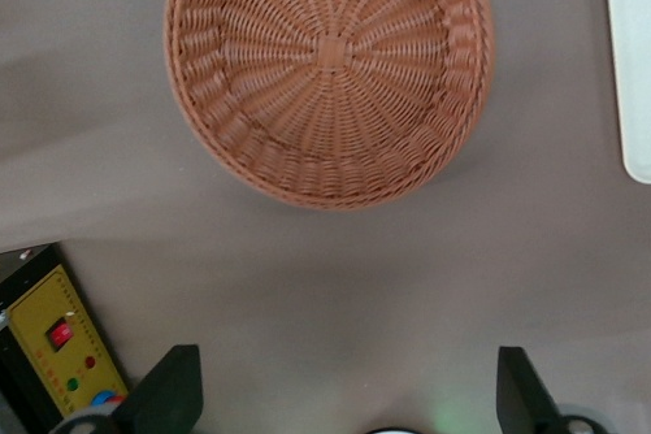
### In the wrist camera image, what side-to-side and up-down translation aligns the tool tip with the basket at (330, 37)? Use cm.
Left by 4.3 cm; up by 14.6 cm.

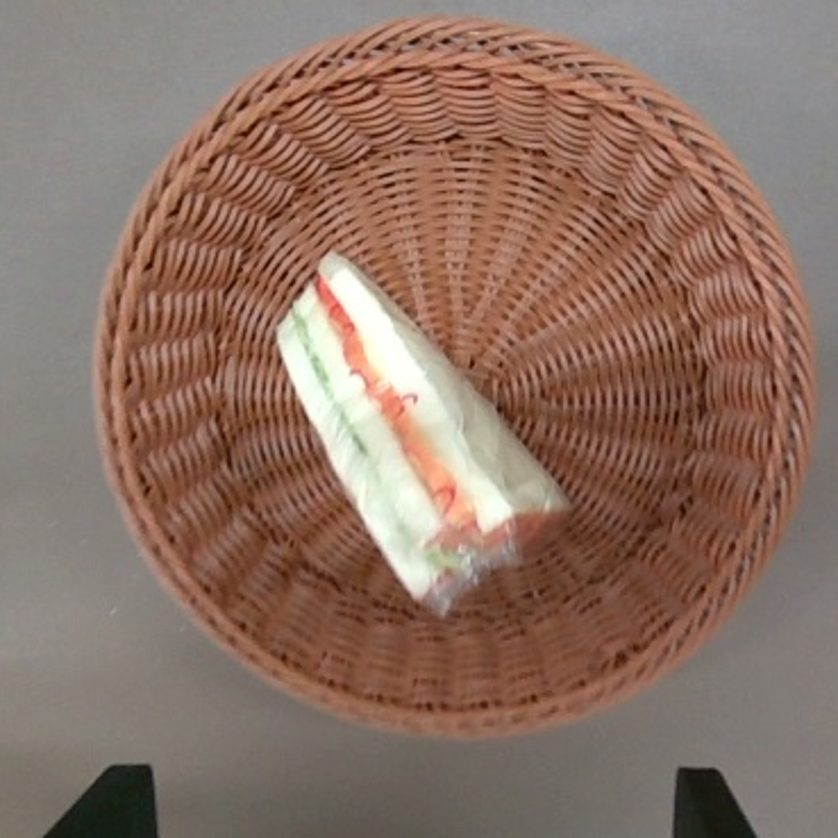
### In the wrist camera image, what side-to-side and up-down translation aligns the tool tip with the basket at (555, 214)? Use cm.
Right by 4.2 cm; up by 13.5 cm.

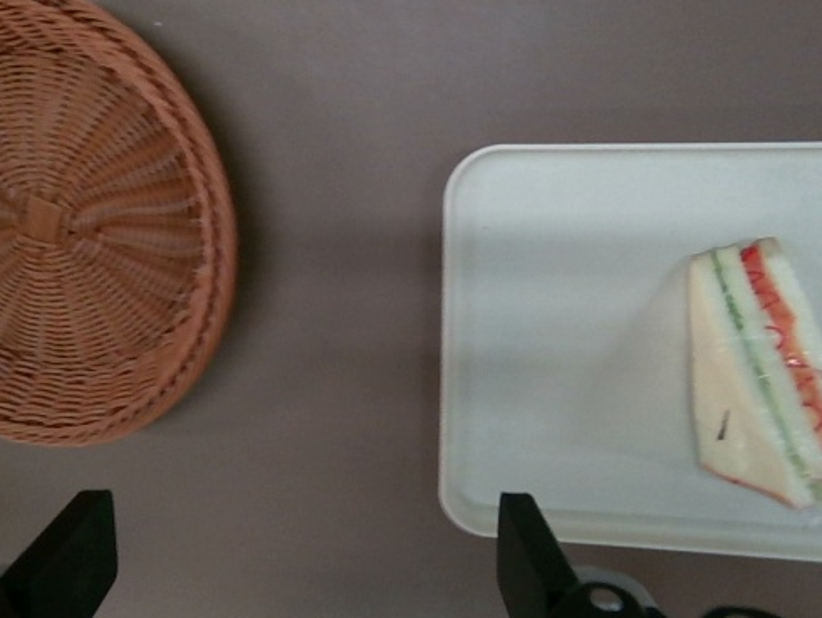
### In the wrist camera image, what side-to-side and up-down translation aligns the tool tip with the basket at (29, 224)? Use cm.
Left by 21.3 cm; up by 5.0 cm.

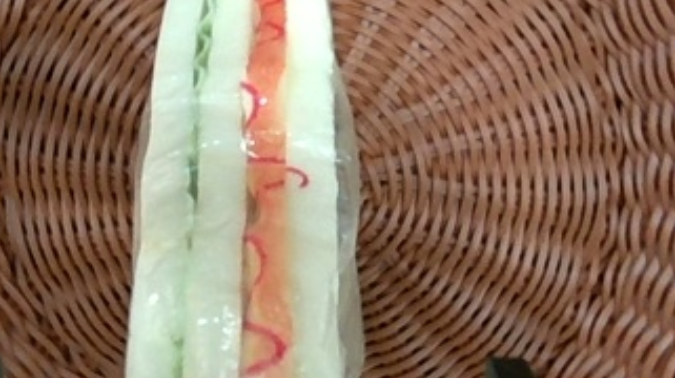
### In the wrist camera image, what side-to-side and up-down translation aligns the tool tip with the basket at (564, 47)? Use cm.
Right by 9.7 cm; up by 5.4 cm.

